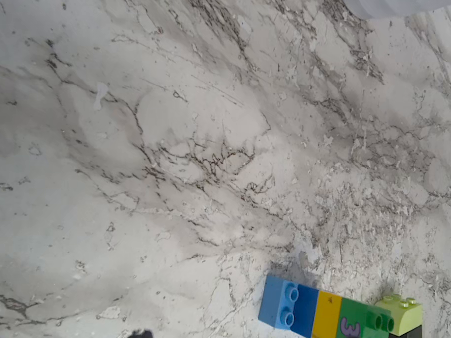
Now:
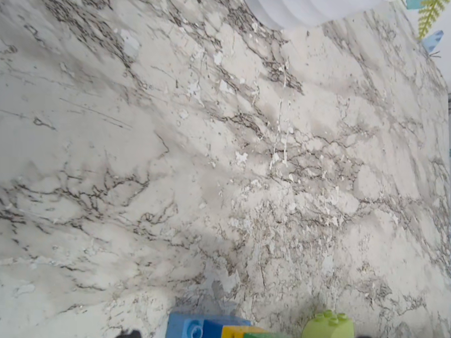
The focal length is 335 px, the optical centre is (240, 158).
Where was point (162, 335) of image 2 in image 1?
[259, 292]
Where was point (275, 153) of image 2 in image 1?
[356, 139]
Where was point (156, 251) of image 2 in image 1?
[257, 218]
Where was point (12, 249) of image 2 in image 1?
[155, 201]
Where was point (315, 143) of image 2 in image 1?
[391, 132]
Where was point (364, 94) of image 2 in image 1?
[439, 87]
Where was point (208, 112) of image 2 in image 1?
[302, 95]
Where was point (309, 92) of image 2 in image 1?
[388, 82]
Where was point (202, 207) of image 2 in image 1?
[294, 183]
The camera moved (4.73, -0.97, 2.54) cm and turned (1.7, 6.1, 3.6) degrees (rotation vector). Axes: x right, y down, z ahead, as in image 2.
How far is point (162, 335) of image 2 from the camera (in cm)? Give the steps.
Same point in image 1: (259, 292)
Lens distortion: small, but non-square pixels can throw off triangulation
Depth by eye ≈ 23.1 cm
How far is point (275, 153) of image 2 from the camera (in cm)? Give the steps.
Same point in image 1: (356, 139)
Lens distortion: small
Corrected for the turn = (356, 139) rotated by (-1.7, -6.1, -3.6) degrees = (316, 143)
Shift in x = 316 - 275 = 41 px
Pixels from centre = 316 - 240 = 76 px
Depth = (focal length × move right - pixels from centre × move ahead) / shift = (335 × 4.73 - 76 × 2.54) / 41 = (1584.55 - 193.04) / 41 = 1391.51 / 41 = 33.9 cm
